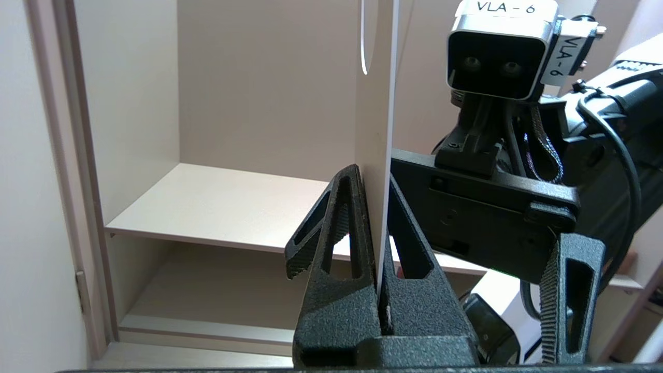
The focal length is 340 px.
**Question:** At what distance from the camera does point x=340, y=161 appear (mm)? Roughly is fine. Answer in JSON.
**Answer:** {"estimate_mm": 1330}

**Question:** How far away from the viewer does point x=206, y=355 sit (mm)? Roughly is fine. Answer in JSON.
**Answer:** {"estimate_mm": 1028}

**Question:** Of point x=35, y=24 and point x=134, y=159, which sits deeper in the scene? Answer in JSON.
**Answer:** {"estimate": "point x=134, y=159"}

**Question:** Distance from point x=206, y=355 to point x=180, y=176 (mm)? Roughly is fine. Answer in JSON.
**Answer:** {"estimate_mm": 582}

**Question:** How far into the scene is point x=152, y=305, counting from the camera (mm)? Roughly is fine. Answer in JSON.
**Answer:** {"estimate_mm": 1051}

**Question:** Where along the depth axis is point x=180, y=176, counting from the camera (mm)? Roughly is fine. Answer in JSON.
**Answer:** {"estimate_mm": 1160}

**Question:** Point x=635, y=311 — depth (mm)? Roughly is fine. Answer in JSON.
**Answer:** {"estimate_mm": 1106}

